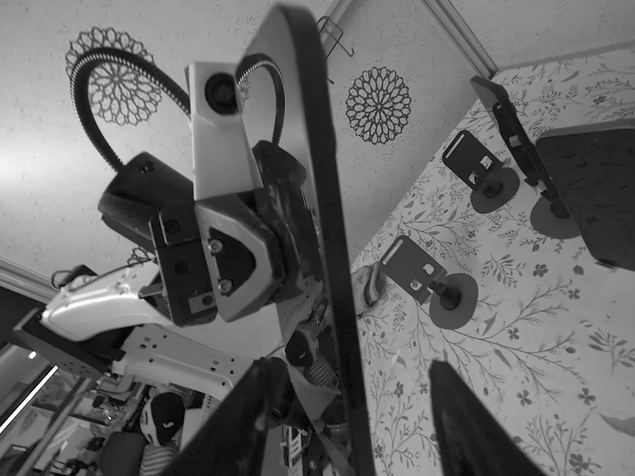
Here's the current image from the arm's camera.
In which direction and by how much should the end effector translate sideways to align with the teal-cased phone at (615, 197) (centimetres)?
19.4 right
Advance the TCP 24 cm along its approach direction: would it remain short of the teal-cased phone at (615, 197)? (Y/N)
N
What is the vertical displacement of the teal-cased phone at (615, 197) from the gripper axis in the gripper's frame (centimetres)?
0.6 up
